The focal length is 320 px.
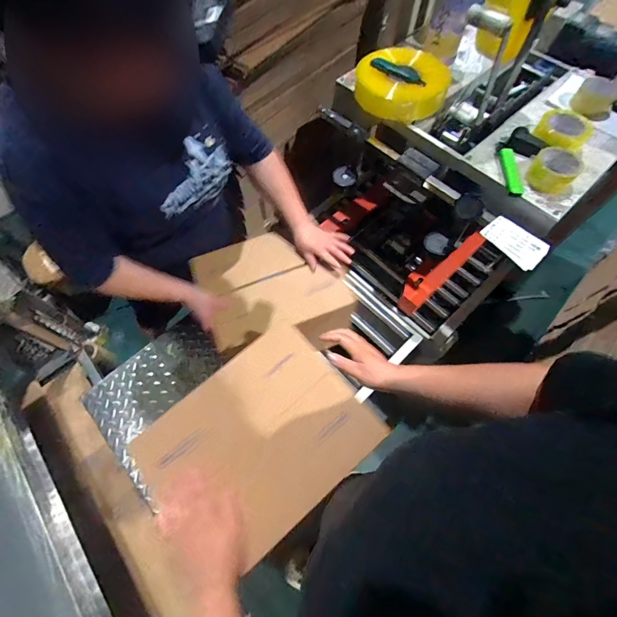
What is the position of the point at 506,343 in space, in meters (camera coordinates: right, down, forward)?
(1.011, 0.181, 1.650)

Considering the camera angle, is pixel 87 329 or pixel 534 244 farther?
pixel 87 329

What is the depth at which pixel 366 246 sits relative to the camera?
3.942ft

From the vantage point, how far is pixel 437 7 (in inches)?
35.09

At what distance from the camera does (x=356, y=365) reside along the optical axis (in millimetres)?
542

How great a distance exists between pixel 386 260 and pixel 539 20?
700 mm

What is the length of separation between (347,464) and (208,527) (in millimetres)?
213

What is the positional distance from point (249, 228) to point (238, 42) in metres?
0.611

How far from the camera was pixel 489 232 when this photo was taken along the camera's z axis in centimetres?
72.4

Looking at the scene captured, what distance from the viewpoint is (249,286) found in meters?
0.772

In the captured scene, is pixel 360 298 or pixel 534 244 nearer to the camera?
pixel 534 244

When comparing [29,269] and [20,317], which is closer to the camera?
[20,317]

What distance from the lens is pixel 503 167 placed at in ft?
2.403

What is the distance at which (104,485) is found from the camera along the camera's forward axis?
111.9 centimetres

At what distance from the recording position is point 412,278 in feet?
3.395

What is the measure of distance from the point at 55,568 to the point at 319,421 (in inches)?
20.39

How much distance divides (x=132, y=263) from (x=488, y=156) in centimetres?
83.4

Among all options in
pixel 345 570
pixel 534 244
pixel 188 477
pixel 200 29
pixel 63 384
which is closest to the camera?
pixel 345 570

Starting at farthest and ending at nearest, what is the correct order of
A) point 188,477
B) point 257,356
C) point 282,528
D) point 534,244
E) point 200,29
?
1. point 200,29
2. point 534,244
3. point 257,356
4. point 188,477
5. point 282,528

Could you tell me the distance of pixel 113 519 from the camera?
3.567 ft

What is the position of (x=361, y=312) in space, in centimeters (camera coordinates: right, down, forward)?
(18.3, 1.5, 110.1)

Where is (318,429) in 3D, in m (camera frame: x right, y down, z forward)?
(0.017, 0.195, 0.521)

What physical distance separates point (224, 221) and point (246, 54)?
1.913ft
